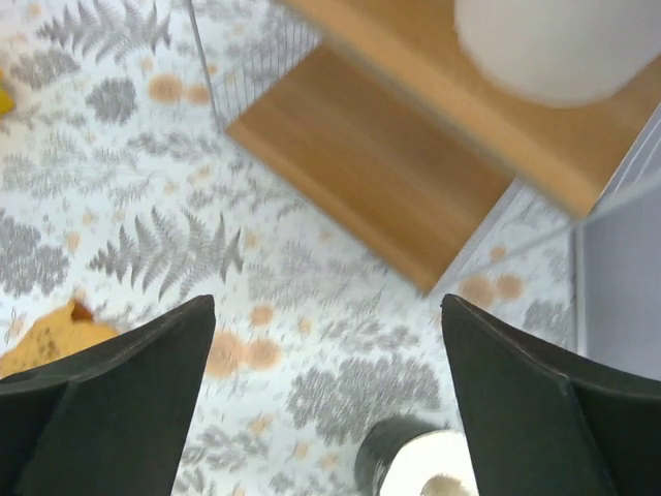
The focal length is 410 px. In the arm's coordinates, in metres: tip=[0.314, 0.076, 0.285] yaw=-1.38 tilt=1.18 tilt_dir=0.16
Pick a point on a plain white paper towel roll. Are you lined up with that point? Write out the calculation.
Plain white paper towel roll: pixel (552, 52)
Going straight down, the gripper lands at: (306, 351)
Error right in the image: about 0.102 m
Error up in the image: about 0.119 m
Image right, in the arm's axes = (cos(yaw), sin(yaw)) = (cos(-1.38), sin(-1.38)) = (0.190, -0.982)
Image up, in the arm's axes = (-sin(yaw), cos(yaw)) = (0.982, 0.190)
Move = error right * image right + error up * image up = 0.102 * (0.190, -0.982) + 0.119 * (0.982, 0.190) = (0.136, -0.078) m
Goal = tip + move = (0.314, 0.076) + (0.136, -0.078) = (0.450, -0.002) m
Distance to move = sqrt(0.136^2 + (-0.078)^2) = 0.157 m
Lined up (within 0.02 m)? 0.157 >= 0.02, so no
